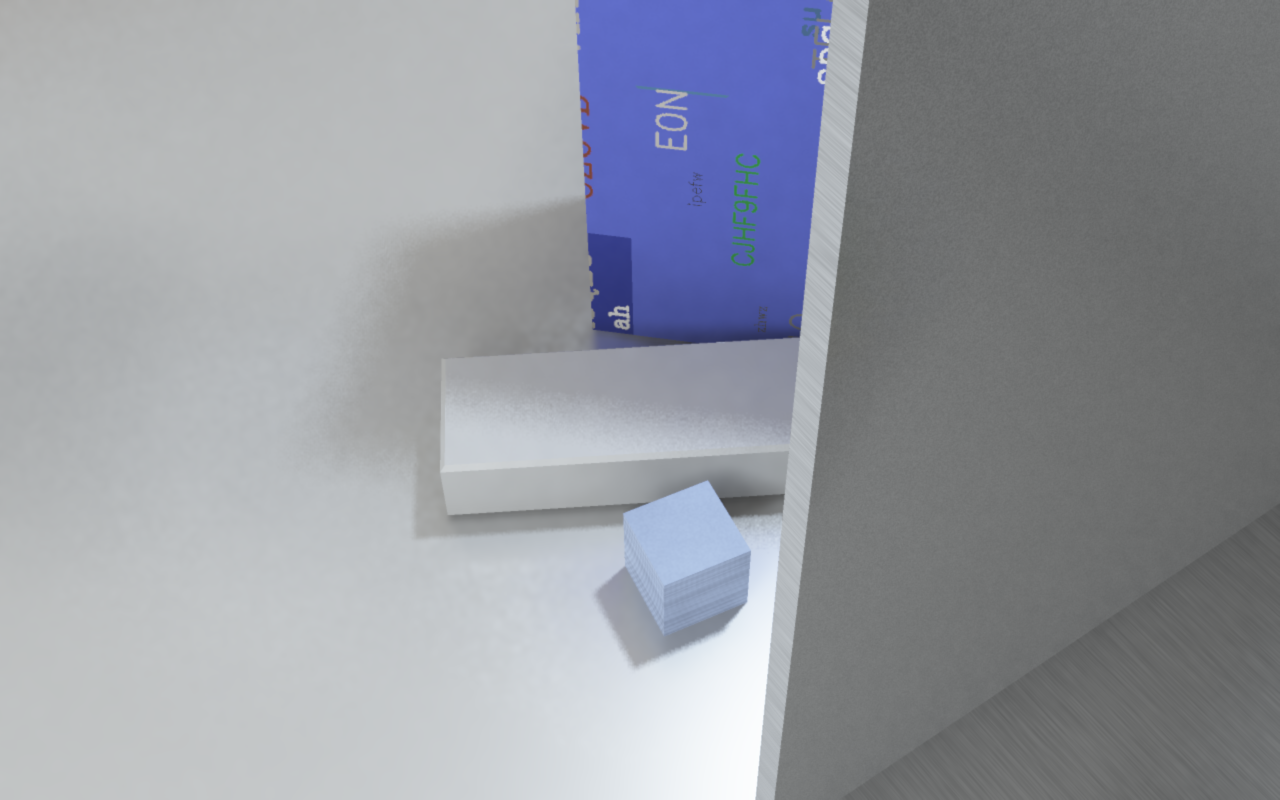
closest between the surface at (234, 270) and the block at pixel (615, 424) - the block at pixel (615, 424)
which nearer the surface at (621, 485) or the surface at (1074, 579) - the surface at (1074, 579)
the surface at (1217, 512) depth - 417 millimetres
